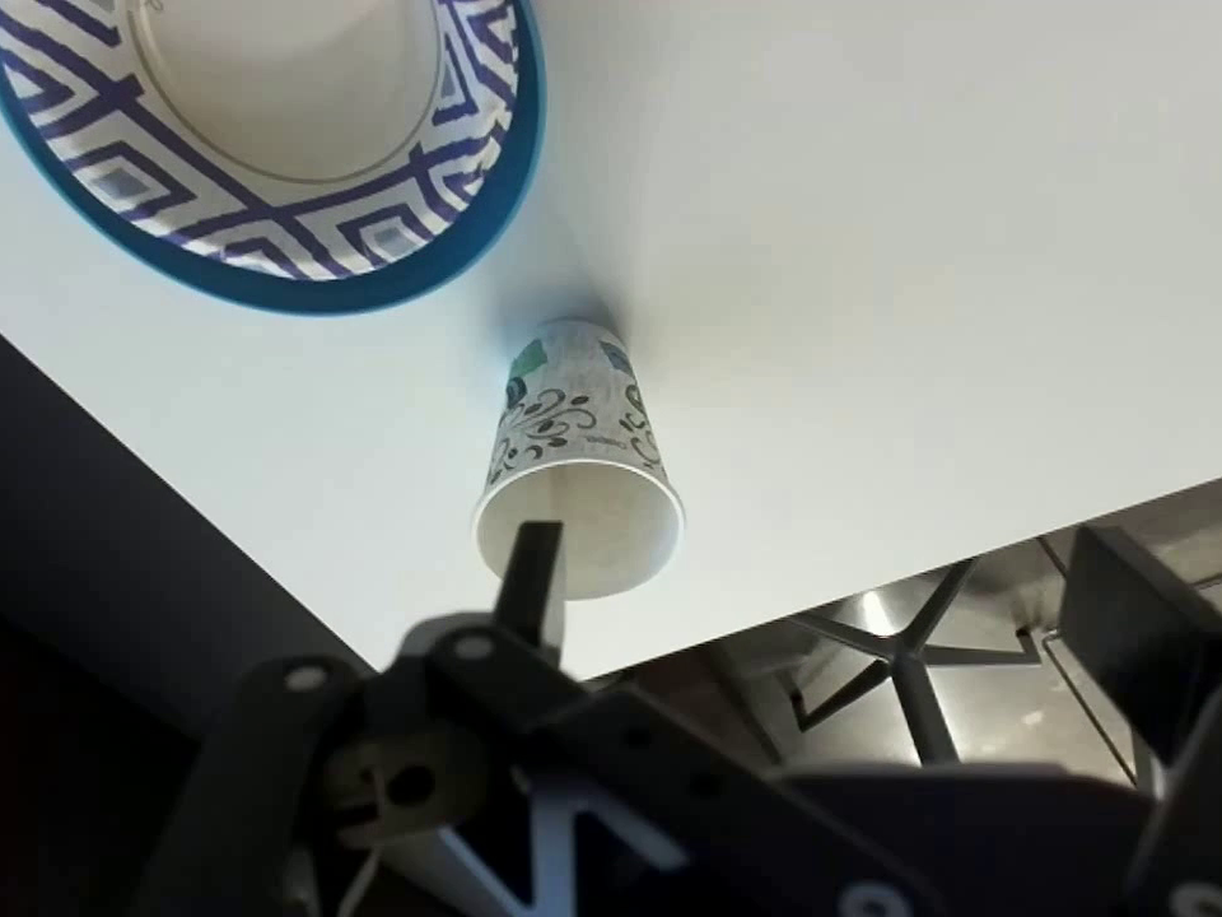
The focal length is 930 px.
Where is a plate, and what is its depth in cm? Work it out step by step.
Position in the image: (285, 142)
Endpoints: (31, 157), (532, 157)
Size in the image = 532 - 31 = 501 px
Actual size ≈ 16.4 cm
Depth = focal length · actual size / size in the image = 930 · 16.4 / 501 = 30.4 cm
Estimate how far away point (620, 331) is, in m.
0.457
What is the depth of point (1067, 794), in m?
0.093
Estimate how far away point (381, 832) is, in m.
0.114
